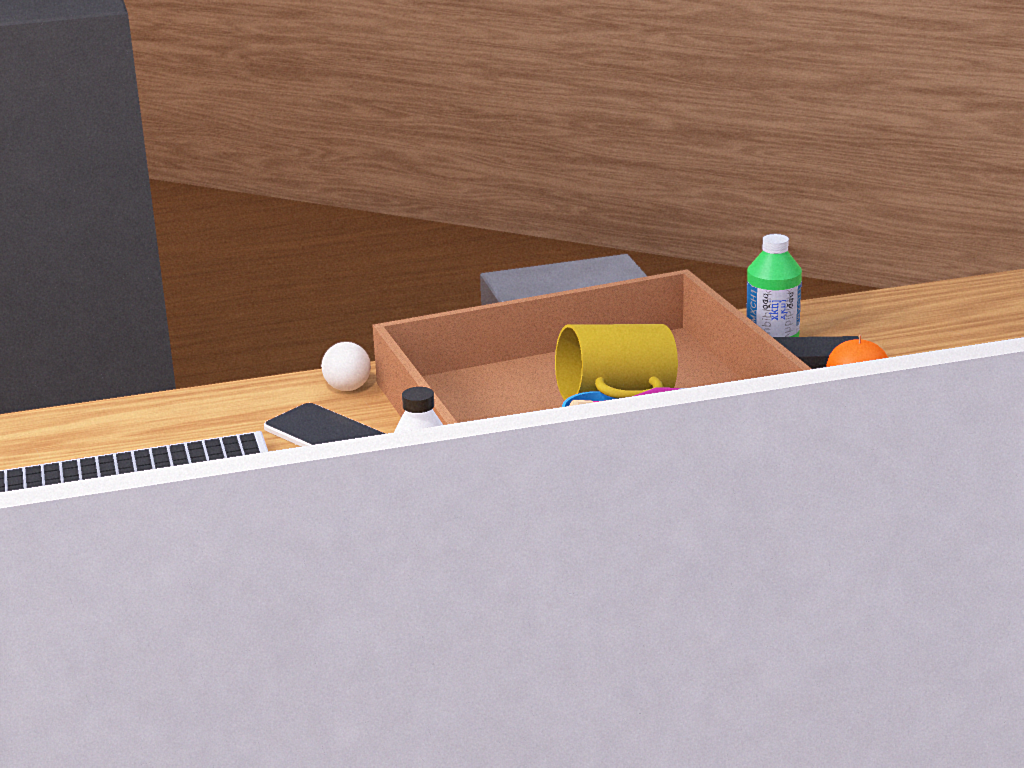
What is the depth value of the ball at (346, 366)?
2.05 meters
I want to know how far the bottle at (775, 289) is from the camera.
2.12 meters
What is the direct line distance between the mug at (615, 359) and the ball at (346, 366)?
0.34 meters
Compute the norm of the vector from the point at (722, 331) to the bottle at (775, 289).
0.08 meters
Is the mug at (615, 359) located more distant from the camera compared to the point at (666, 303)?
nope
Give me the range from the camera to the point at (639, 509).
1.18 meters
